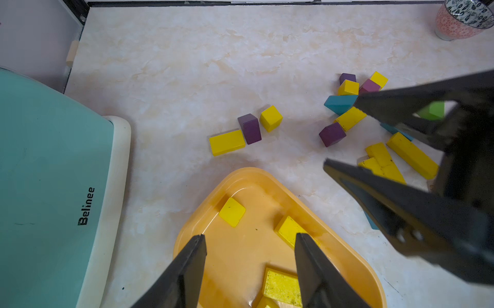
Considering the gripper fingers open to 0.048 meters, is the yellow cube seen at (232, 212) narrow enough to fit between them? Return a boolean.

True

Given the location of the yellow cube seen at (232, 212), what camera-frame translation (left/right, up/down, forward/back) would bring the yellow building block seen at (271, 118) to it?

Left: 0.066 meters / down: 0.139 meters / back: 0.063 meters.

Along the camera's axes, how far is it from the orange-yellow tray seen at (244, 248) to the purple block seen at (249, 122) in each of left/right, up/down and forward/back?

Right: 0.008 meters / up: 0.186 meters / forward: 0.046 meters.

